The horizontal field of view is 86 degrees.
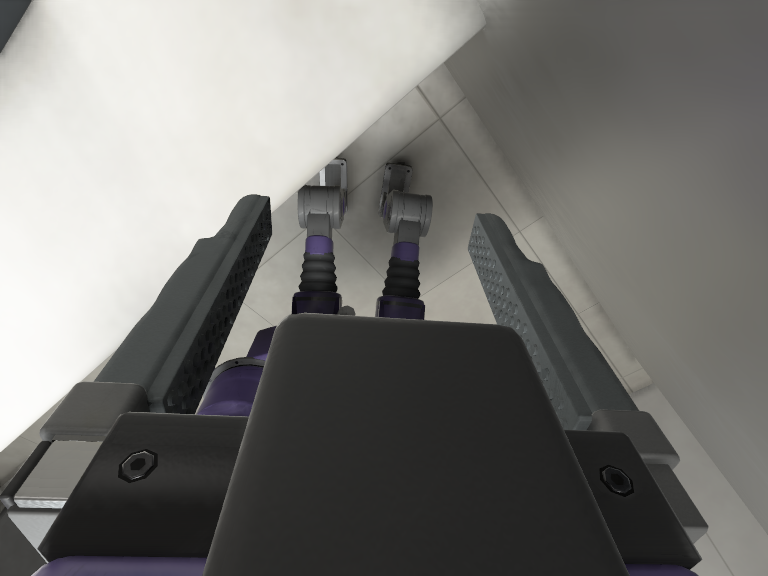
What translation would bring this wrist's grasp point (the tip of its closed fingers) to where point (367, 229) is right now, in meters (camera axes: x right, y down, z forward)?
(-0.052, -0.173, 1.232)

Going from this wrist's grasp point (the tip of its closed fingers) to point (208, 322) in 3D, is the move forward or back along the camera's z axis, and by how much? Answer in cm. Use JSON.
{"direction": "back", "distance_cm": 6.8}

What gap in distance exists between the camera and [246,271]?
0.128 m

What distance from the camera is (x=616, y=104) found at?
20.5 centimetres

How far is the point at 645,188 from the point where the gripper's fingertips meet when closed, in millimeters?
182

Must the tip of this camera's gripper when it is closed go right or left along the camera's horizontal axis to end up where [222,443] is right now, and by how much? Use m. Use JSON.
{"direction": "left", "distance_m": 0.019}

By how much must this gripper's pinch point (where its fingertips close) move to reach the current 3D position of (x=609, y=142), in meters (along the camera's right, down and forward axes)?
(0.143, -0.063, 0.086)

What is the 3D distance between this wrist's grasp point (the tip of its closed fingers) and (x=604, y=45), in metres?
0.126

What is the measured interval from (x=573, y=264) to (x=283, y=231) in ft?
3.432

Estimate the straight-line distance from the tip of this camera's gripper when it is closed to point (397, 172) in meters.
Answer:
1.144

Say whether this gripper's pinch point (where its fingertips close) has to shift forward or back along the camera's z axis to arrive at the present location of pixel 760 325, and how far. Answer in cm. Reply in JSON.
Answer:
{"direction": "forward", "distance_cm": 4.9}

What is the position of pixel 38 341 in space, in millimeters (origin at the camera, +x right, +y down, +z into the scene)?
(-443, 69, 525)

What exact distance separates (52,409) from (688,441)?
274.8 centimetres

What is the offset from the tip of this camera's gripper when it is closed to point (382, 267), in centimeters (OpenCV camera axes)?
(-0.1, -4.8, 132.0)

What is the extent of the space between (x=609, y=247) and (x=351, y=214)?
3.143 feet

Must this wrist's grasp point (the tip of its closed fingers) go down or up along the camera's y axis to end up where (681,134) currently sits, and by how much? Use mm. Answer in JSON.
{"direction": "up", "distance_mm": 35}

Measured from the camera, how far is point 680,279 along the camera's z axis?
11.90 inches

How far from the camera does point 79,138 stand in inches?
15.19

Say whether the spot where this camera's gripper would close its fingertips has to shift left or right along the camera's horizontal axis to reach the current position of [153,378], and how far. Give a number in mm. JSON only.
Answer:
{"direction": "left", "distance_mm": 41}

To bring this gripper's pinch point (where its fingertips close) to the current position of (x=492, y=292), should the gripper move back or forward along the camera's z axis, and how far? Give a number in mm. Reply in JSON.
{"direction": "back", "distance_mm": 27}
